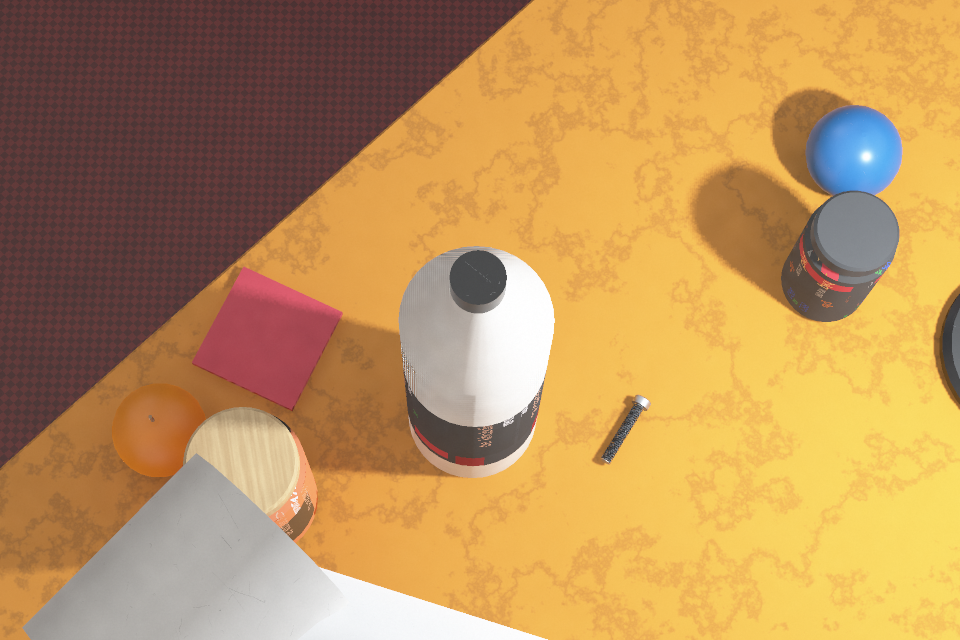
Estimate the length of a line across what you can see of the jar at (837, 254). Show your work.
Physical span ≈ 5.8 cm
Endpoints: (804, 229), (875, 282)
Span in the image = √((875 - 804)² + (282 - 229)²) = 89 px
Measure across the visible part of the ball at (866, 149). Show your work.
Physical span ≈ 6.5 cm
Endpoints: (806, 151), (902, 149)
Span in the image = √((902 - 806)² + (151 - 149)²) = 96 px
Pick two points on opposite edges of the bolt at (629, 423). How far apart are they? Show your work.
Physical span ≈ 5.2 cm
Endpoints: (608, 463), (644, 397)
Span in the image = √((644 - 608)² + (463 - 397)²) = 75 px
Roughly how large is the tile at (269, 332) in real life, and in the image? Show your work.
Physical span ≈ 7.7 cm
Endpoints: (242, 387), (291, 289)
Span in the image = √((291 - 242)² + (387 - 289)²) = 110 px
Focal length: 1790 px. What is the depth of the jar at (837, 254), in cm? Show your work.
Depth = focal length · physical span / span in the image = 1790 · 5.8 / 89 = 116.7 cm
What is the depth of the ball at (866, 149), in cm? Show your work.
Depth = focal length · physical span / span in the image = 1790 · 6.5 / 96 = 121.2 cm
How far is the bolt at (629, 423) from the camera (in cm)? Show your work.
Depth = focal length · physical span / span in the image = 1790 · 5.2 / 75 = 124.1 cm
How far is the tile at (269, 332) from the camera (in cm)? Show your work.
Depth = focal length · physical span / span in the image = 1790 · 7.7 / 110 = 125.3 cm
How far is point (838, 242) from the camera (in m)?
1.149
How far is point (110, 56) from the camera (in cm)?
231.1
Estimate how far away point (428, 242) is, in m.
1.266
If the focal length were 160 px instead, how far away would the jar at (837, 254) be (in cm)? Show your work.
Depth = focal length · physical span / span in the image = 160 · 5.8 / 89 = 10.4 cm
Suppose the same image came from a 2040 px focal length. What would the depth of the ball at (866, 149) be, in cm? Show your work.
Depth = focal length · physical span / span in the image = 2040 · 6.5 / 96 = 138.1 cm
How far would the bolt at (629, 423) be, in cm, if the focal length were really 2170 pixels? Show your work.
Depth = focal length · physical span / span in the image = 2170 · 5.2 / 75 = 150.5 cm
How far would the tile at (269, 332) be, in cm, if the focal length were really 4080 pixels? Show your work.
Depth = focal length · physical span / span in the image = 4080 · 7.7 / 110 = 285.6 cm
